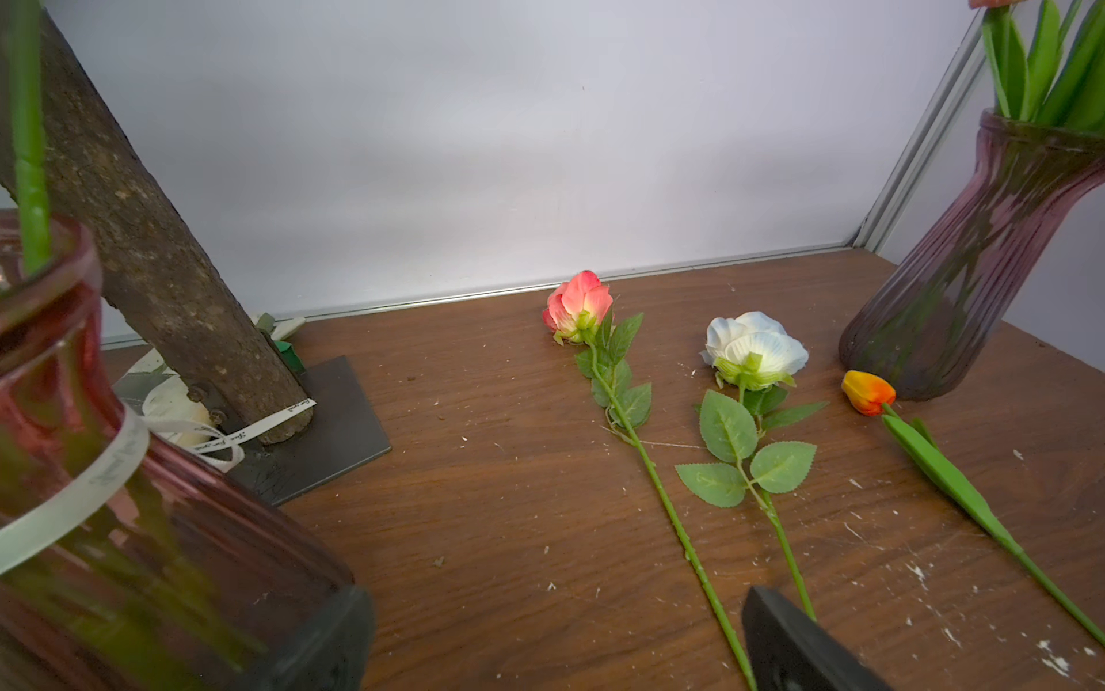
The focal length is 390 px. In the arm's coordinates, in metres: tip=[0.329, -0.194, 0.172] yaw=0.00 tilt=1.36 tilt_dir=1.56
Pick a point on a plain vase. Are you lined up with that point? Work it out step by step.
Plain vase: at (957, 269)
Where the gripper would land, going straight down: below the picture
Error right in the picture ≈ 0.341 m
Error up in the picture ≈ 0.262 m
Picture right, in the arm's axes = (cos(yaw), sin(yaw)) = (cos(0.00), sin(0.00)) = (1.000, 0.000)
Picture up, in the arm's axes = (-sin(yaw), cos(yaw)) = (0.000, 1.000)
Move = error right × picture right + error up × picture up = 0.341 × (1.000, 0.000) + 0.262 × (0.000, 1.000) = (0.341, 0.262) m
Target = tip + move = (0.329, -0.194) + (0.341, 0.262) = (0.670, 0.068) m
Distance to move = √(0.341² + 0.262²) = 0.430 m
Lined up (within 0.02 m)? 0.430 ≥ 0.02, so no
